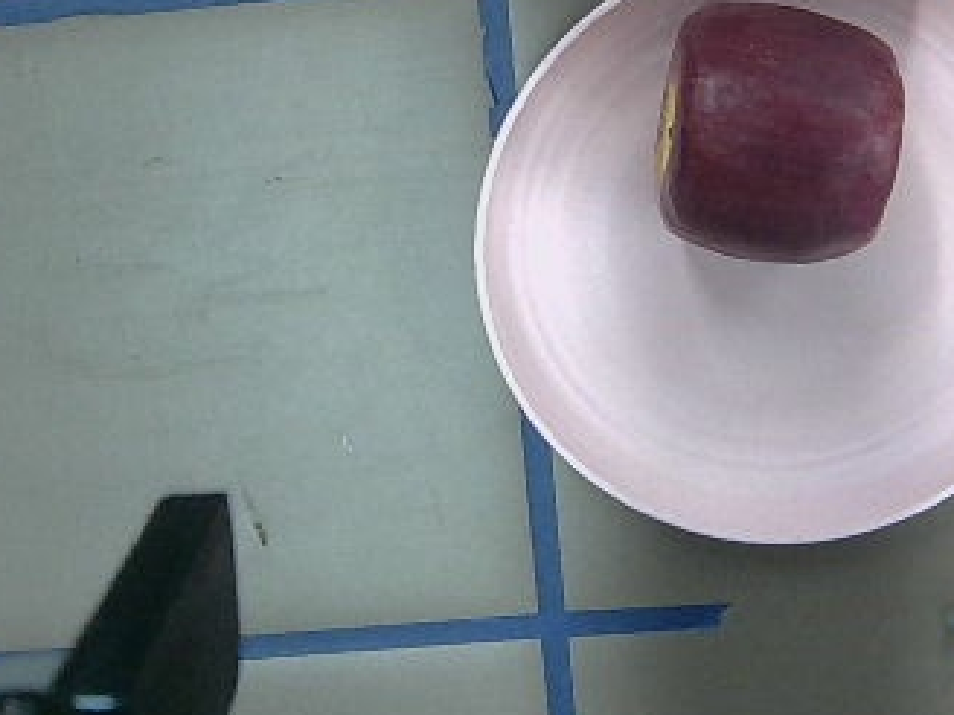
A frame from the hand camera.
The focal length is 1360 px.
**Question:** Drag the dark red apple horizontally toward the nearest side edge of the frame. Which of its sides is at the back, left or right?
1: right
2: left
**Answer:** 2

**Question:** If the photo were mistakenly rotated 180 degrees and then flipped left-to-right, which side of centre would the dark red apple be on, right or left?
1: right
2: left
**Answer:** 1

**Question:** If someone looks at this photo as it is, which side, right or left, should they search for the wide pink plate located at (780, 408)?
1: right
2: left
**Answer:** 1

